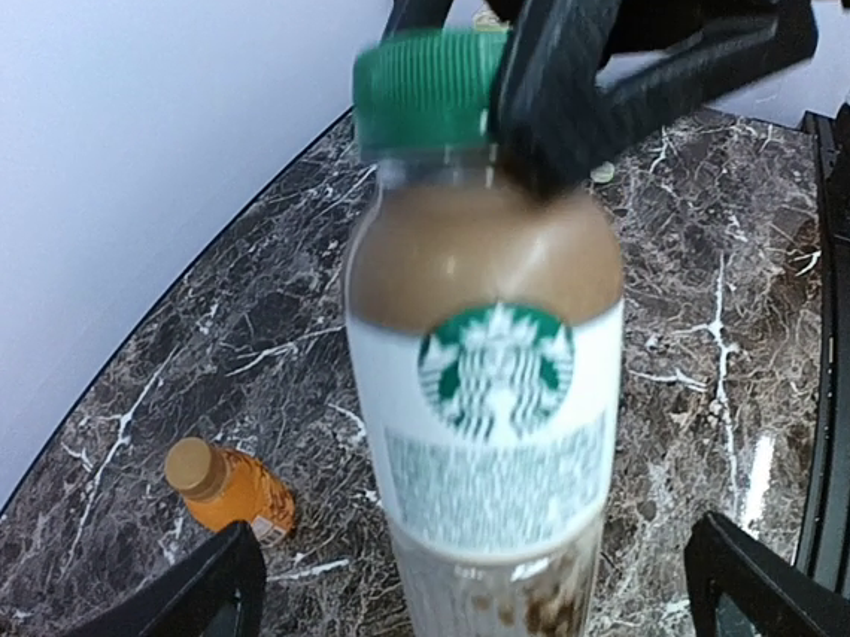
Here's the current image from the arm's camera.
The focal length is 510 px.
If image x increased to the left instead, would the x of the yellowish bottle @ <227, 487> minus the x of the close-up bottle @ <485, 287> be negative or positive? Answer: positive
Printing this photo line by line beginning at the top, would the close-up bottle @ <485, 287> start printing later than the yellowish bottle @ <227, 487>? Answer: no
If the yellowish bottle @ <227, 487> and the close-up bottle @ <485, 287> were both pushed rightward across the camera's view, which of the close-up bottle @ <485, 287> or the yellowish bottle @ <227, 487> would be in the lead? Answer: the close-up bottle
